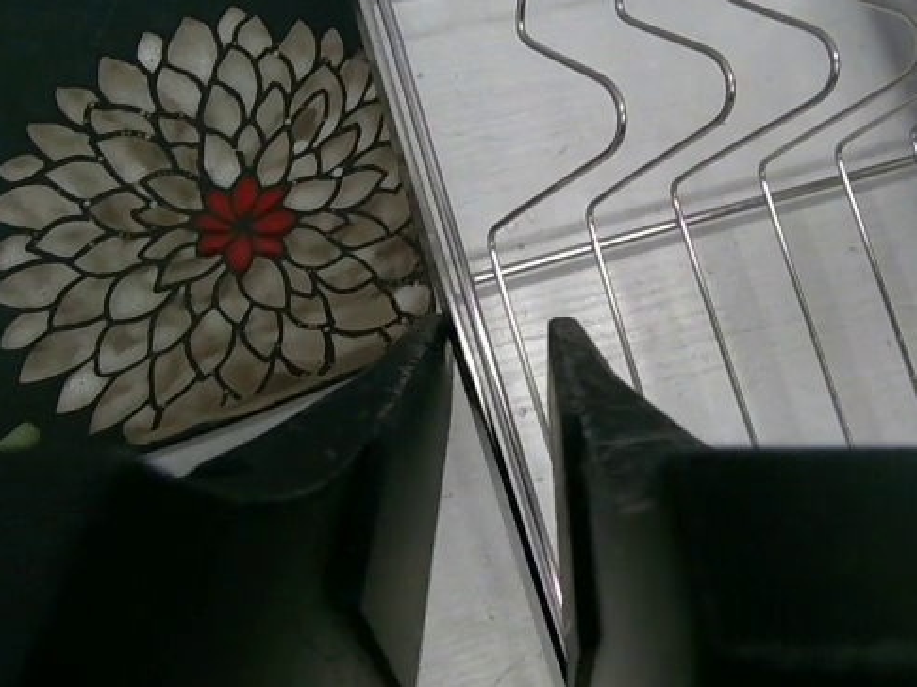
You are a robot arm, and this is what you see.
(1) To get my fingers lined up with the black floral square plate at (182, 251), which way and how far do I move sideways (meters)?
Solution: left 0.098 metres
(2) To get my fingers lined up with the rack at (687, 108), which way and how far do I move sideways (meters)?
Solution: right 0.064 metres
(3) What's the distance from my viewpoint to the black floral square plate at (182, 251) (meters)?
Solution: about 0.220 metres
